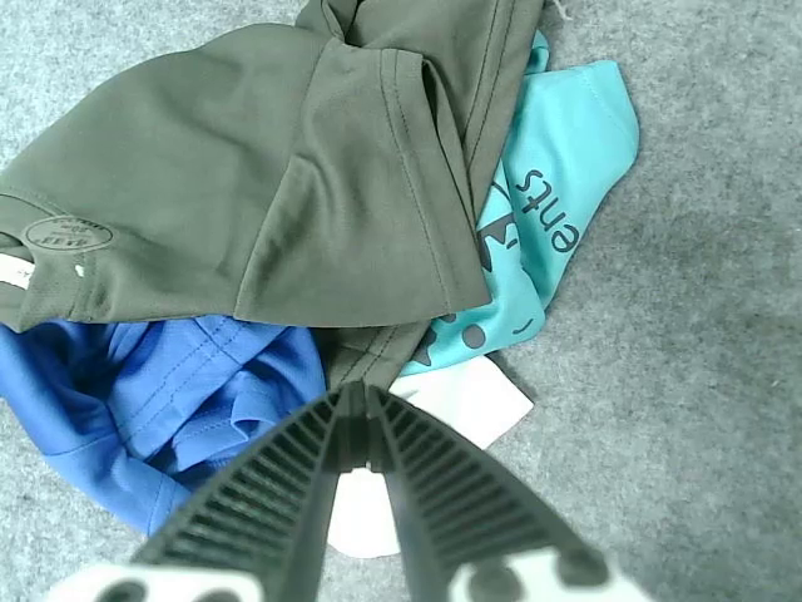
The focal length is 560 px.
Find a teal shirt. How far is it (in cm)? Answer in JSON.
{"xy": [552, 201], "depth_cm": 26.0}
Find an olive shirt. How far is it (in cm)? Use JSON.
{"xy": [249, 176], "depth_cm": 24.8}
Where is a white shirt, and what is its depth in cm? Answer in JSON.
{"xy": [459, 401], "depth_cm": 25.7}
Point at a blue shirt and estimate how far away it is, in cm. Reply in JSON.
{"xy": [152, 401], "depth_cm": 22.8}
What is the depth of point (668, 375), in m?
0.263
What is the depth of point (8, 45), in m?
0.338
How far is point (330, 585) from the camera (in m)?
0.284
